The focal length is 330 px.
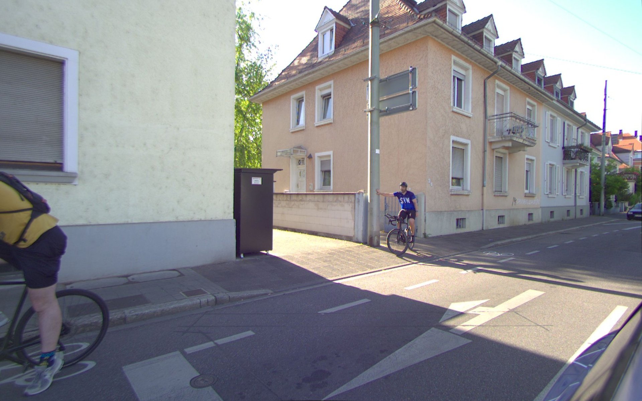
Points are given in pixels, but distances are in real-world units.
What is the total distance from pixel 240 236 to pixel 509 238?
385 inches

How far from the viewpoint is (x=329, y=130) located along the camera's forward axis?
1612cm

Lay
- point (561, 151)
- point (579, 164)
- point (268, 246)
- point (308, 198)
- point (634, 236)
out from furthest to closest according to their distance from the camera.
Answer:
point (579, 164), point (561, 151), point (634, 236), point (308, 198), point (268, 246)

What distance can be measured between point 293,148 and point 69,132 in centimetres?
1344

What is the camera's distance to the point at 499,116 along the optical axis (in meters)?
16.4

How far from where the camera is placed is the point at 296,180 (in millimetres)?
18665

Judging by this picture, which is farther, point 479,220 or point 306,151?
point 306,151

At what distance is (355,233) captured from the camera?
398 inches

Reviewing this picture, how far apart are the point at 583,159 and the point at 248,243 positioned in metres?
25.5

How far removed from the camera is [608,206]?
109 ft

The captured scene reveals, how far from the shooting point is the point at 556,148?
72.1 feet

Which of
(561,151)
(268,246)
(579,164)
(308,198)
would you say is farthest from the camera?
(579,164)

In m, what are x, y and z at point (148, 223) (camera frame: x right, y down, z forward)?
(-3.08, 0.48, 6.09)

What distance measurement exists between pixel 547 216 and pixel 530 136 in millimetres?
5514

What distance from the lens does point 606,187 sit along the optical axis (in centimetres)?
3085

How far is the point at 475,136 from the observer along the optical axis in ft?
47.7

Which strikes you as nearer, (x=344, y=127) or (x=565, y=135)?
(x=344, y=127)

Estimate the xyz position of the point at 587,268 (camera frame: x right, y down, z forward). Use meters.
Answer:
(5.93, 1.51, 7.28)

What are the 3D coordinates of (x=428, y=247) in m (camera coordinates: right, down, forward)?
(3.30, 1.45, 9.78)

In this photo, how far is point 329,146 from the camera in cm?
1615

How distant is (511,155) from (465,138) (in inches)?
194

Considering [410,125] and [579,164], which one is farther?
[579,164]

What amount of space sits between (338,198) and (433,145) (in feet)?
14.4
